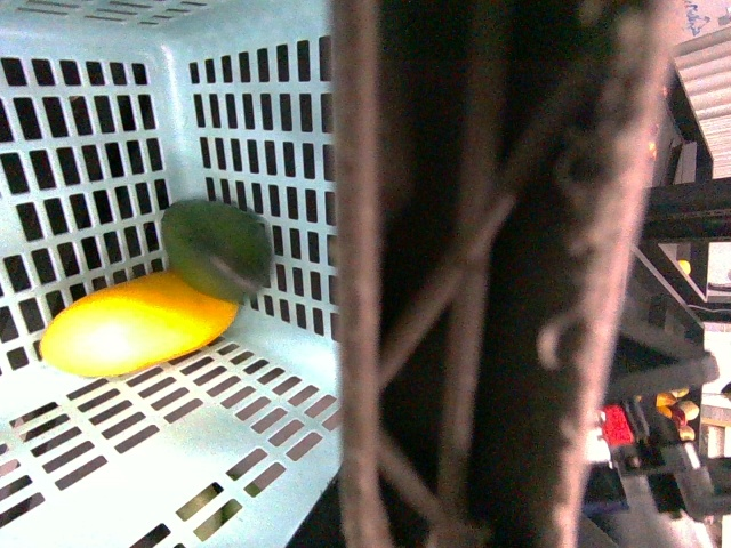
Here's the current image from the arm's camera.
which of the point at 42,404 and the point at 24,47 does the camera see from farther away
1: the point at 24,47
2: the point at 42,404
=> 2
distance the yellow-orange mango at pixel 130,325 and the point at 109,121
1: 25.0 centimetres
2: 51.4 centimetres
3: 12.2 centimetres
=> 3
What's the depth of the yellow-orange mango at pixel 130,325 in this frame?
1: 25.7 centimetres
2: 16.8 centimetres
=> 1
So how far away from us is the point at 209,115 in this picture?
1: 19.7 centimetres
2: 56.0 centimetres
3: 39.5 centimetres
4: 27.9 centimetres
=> 4
